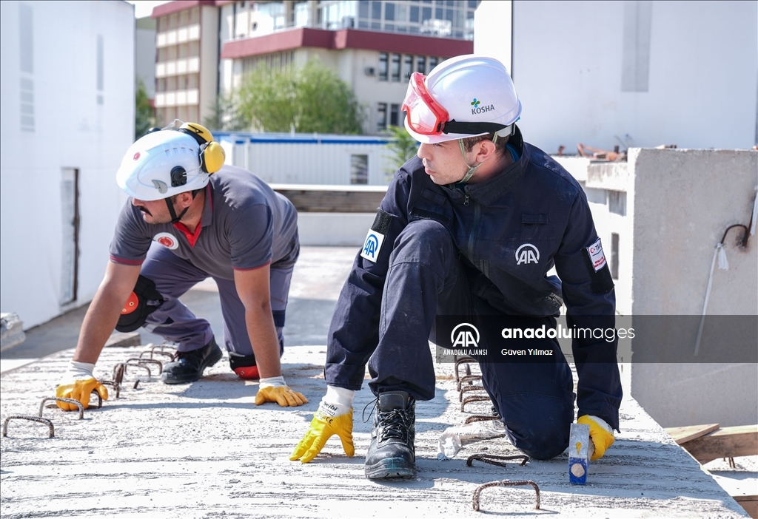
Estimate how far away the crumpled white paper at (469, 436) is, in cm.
287.1
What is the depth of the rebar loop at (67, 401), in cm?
336.5
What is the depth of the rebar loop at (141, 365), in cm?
418.9
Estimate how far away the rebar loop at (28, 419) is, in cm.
313.5
